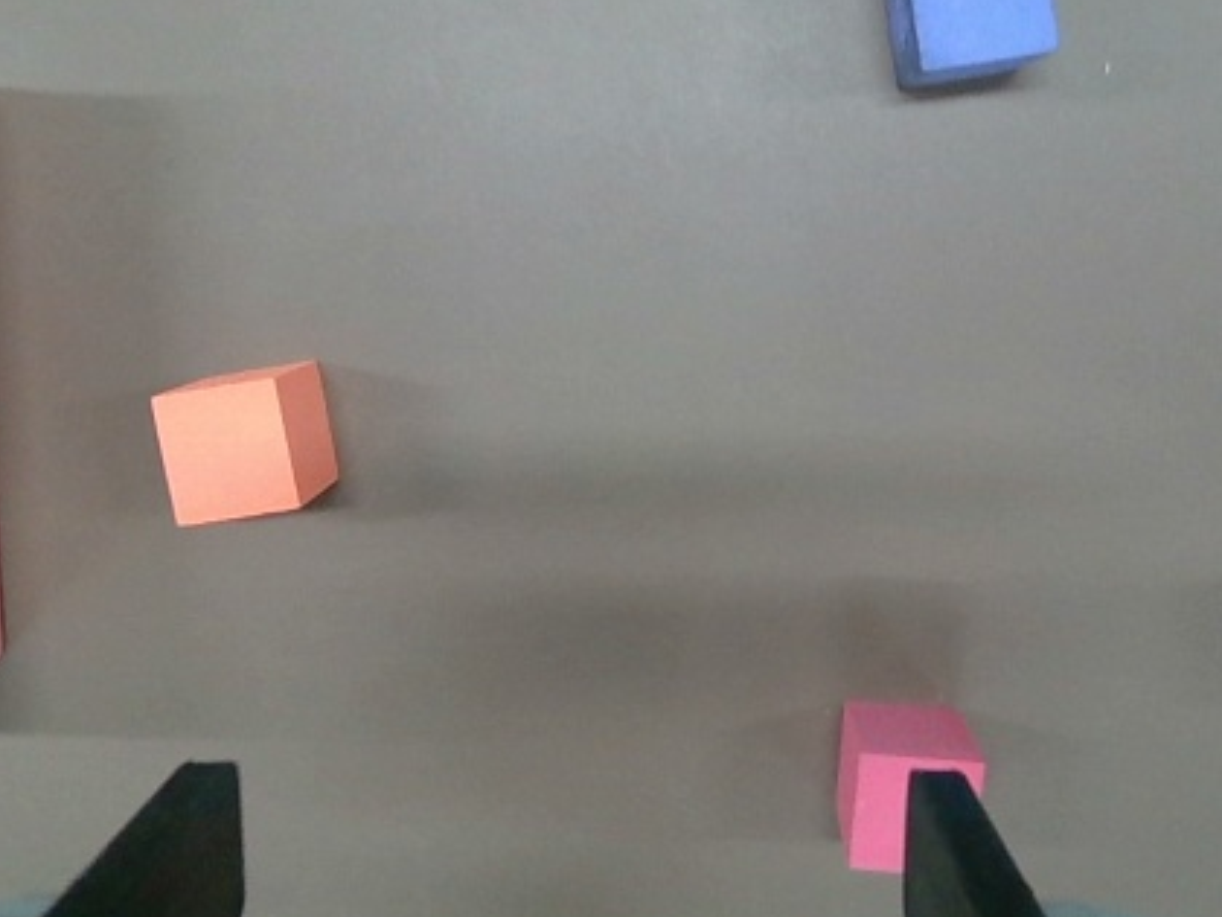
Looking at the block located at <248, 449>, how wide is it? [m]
0.079

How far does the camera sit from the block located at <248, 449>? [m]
0.516

